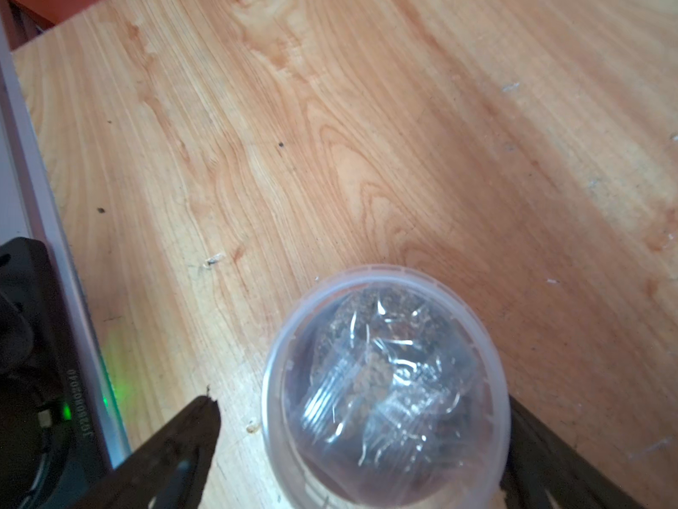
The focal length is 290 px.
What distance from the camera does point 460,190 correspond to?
0.499ft

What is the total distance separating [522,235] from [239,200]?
15.7cm

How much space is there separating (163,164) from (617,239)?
257mm

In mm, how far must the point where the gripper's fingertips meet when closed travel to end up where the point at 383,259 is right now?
74

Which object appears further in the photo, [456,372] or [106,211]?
[106,211]

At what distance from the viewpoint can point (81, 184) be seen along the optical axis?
0.615 feet

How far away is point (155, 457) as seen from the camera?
0.235ft

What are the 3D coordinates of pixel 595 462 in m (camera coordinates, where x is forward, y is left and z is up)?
(0.120, -0.112, -0.084)

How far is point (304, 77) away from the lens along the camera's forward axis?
0.180 m

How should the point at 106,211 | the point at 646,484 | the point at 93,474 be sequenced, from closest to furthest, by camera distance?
the point at 646,484 → the point at 93,474 → the point at 106,211

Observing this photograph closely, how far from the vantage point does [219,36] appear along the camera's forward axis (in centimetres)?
19.7

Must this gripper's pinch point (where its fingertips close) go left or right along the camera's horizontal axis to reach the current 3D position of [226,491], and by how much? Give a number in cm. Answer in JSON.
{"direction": "left", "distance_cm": 5.8}

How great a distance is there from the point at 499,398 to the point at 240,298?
0.420ft

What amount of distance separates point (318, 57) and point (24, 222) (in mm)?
209

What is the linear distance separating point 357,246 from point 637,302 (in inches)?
5.39

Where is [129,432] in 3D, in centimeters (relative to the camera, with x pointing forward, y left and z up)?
(15.2, 10.6, -8.4)

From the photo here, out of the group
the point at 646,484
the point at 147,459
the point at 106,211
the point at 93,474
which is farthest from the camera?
the point at 106,211

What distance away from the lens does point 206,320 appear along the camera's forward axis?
158mm

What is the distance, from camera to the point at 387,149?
163mm

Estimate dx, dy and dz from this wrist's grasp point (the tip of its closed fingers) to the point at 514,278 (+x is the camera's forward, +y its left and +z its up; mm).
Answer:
(43, -83, 38)

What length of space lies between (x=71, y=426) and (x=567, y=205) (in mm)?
273

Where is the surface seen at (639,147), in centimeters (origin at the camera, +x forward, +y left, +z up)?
(14.3, -16.1, 5.3)

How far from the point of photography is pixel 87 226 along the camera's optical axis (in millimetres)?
181

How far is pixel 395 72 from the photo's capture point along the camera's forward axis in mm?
172

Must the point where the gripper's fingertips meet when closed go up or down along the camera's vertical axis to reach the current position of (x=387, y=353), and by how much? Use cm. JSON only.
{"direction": "up", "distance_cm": 2.2}

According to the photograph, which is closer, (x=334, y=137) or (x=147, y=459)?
(x=147, y=459)
